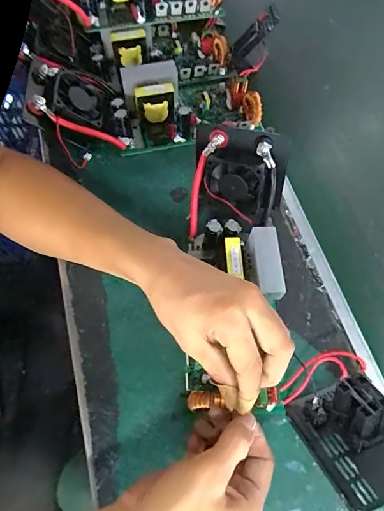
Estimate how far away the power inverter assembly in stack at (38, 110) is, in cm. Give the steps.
Opposite edges: (26, 108), (261, 116)
Physical span ≈ 30.1 cm
Span in pixels = sqrt((261 - 26)^2 + (116 - 108)^2) = 235 px
Focal length ≈ 370 px
Distance = focal length * physical span / span in pixels = 370 * 30.1 / 235 = 47.4 cm
